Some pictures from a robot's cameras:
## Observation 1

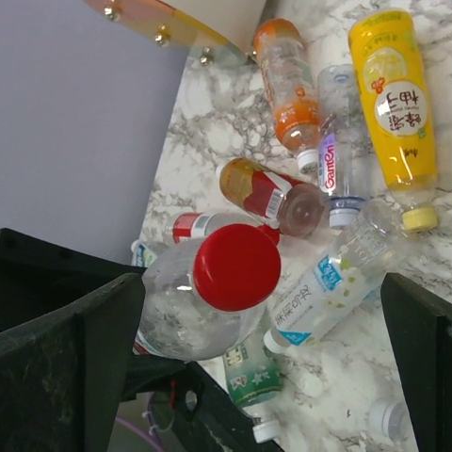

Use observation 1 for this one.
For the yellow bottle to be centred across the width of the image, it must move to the left.
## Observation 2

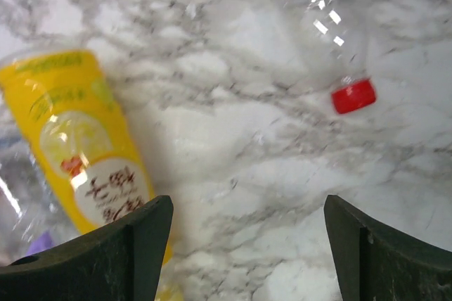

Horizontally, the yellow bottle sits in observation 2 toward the left.
